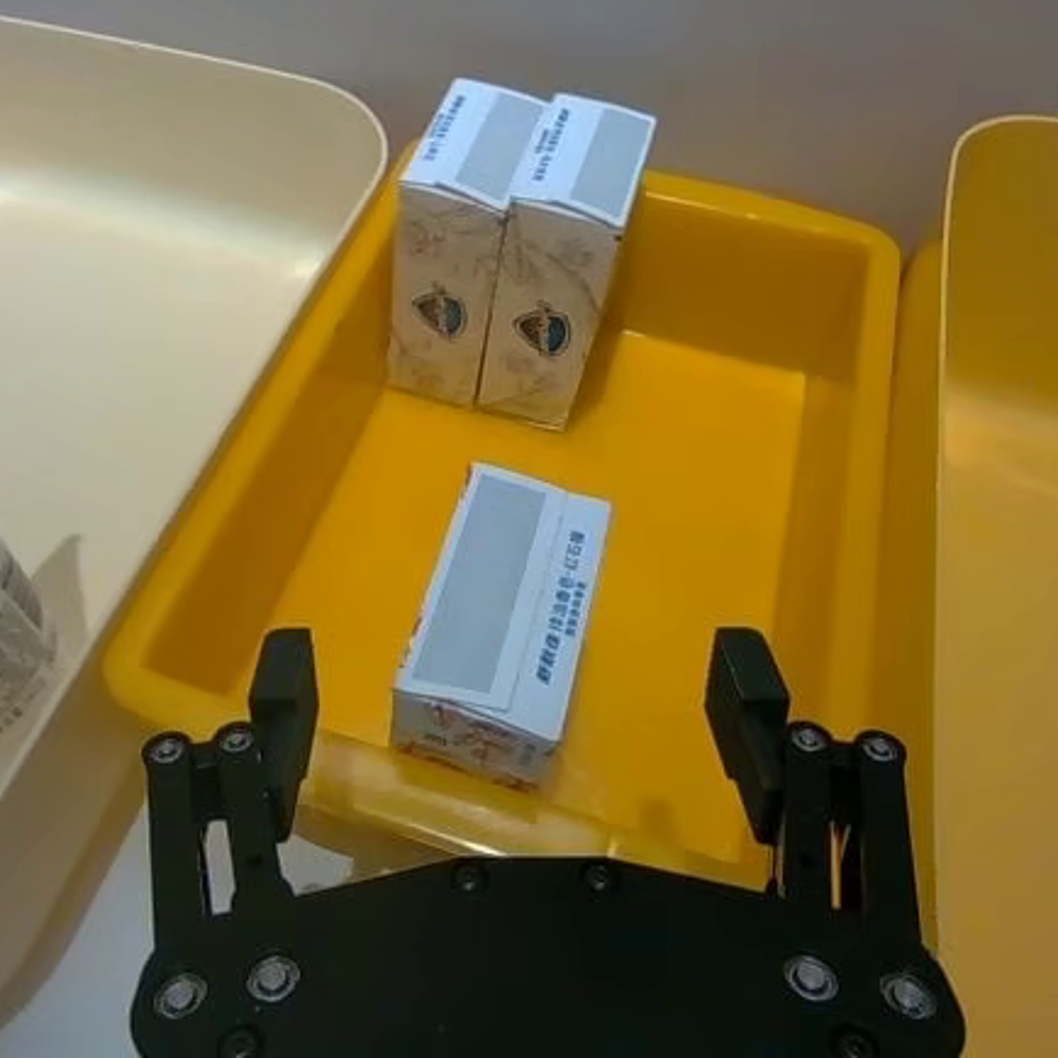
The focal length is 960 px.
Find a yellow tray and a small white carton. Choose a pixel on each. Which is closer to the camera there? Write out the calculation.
Yellow tray: at (734, 398), depth ≈ 37.8 cm
Small white carton: at (481, 698), depth ≈ 19.3 cm
Compare the depths: 19.3 < 37.8
Answer: small white carton
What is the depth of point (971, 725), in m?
0.303
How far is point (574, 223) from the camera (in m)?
0.286
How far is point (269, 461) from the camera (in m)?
0.277
